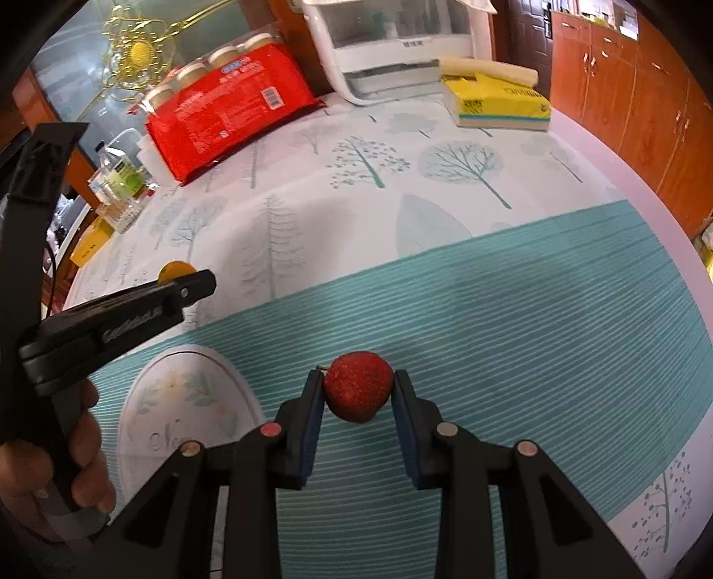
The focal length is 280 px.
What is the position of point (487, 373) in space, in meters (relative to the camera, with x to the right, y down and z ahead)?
(0.076, 0.039, 0.142)

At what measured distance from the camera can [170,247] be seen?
29.3cm

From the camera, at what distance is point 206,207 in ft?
1.029

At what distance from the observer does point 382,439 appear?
0.139 meters

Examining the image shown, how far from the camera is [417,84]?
1.095 ft

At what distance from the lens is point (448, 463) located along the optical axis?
62mm

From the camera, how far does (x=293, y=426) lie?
0.248 ft

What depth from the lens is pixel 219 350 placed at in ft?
0.636

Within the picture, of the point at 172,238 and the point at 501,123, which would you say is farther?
the point at 172,238

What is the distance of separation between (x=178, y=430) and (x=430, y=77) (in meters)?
0.574

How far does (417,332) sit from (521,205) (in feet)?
0.494

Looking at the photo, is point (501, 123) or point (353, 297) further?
point (501, 123)

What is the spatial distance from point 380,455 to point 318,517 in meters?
0.055

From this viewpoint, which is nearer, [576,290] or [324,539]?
[324,539]

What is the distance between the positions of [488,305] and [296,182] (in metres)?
0.238

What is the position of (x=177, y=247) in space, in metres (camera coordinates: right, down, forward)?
(-0.229, -0.074, 0.286)

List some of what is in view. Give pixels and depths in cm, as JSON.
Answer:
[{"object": "oval floral plate", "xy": [187, 401], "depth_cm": 17.8}, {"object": "orange", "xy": [176, 268], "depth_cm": 15.2}]

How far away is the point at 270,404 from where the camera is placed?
16.4 cm
